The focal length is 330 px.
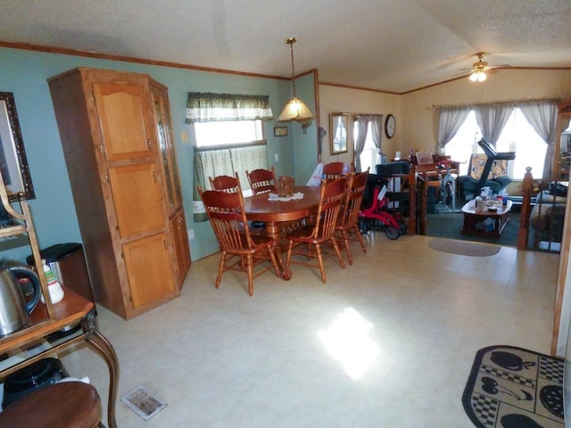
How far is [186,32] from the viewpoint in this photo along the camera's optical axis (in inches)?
111

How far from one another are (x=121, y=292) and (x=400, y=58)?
465 centimetres

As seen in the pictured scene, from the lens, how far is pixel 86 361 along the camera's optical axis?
7.40ft

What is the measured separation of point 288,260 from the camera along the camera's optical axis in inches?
132

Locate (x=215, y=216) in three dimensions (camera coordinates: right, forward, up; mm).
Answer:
(-634, 3002, -20)

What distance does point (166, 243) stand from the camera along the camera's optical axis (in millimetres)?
2920

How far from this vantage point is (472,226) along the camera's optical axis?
462 cm

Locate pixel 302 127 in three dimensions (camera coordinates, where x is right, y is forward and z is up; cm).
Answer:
(26, 515, 135)

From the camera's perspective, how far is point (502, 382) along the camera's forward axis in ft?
6.02

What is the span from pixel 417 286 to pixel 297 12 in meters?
2.60

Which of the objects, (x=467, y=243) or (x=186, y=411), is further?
(x=467, y=243)

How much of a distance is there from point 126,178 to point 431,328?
2544mm

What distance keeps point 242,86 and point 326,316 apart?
10.6 feet

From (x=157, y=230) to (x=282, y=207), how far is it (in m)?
1.13

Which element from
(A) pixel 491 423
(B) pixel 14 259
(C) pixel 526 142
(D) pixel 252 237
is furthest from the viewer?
(C) pixel 526 142

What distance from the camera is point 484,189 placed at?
5.17 m

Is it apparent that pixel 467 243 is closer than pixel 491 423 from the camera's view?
No

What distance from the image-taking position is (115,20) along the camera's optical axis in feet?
7.88

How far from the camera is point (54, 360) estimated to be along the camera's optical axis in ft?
5.53

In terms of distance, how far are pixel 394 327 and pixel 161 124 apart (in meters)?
2.68

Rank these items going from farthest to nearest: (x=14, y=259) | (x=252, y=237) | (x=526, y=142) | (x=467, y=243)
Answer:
(x=526, y=142) → (x=467, y=243) → (x=252, y=237) → (x=14, y=259)

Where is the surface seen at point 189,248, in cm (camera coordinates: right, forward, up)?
(-116, 401, -41)

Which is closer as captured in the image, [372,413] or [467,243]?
[372,413]
